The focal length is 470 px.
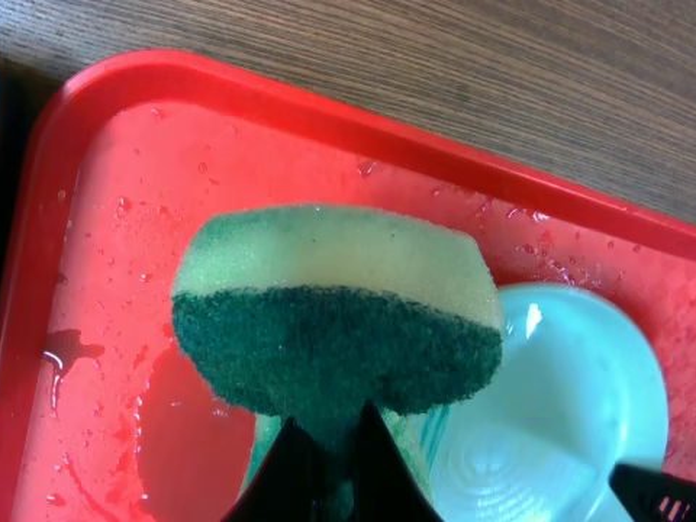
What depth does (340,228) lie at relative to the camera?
8.3 centimetres

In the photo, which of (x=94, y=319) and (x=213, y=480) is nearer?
(x=94, y=319)

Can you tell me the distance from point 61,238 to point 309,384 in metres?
0.14

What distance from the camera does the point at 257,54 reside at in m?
0.18

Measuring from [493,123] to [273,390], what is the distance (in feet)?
0.58

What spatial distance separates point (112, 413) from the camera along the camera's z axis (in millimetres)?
191

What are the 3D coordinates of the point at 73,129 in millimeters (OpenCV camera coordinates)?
(-95, -45, 160)

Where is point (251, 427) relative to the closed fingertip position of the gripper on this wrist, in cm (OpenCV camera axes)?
(-4.0, 4.1, 11.5)

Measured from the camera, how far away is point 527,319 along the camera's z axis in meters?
0.23

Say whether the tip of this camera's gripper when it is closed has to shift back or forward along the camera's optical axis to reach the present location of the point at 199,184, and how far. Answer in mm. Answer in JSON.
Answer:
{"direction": "forward", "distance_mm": 88}

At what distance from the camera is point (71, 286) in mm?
178

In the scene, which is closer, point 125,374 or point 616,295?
point 125,374

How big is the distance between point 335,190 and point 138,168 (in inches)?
3.06

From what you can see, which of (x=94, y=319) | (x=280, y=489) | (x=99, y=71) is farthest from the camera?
(x=94, y=319)

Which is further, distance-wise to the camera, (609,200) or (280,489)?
(609,200)

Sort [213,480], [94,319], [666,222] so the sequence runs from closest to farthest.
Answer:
[94,319], [213,480], [666,222]

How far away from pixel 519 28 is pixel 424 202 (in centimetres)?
8.9

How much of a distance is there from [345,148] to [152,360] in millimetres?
118

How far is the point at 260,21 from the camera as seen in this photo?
0.595 ft

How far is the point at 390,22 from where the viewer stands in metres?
0.20

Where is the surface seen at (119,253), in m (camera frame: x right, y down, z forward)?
(-0.089, -0.003, 0.180)

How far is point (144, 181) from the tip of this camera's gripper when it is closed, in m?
0.13

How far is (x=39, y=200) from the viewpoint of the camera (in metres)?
0.16

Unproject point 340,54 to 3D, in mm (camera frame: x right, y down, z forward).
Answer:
(-3, -84, 192)

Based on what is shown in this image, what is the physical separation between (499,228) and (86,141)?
0.18 metres

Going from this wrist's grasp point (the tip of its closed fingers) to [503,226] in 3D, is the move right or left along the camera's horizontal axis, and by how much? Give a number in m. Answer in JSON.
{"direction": "right", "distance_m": 0.077}

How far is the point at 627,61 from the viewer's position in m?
0.23
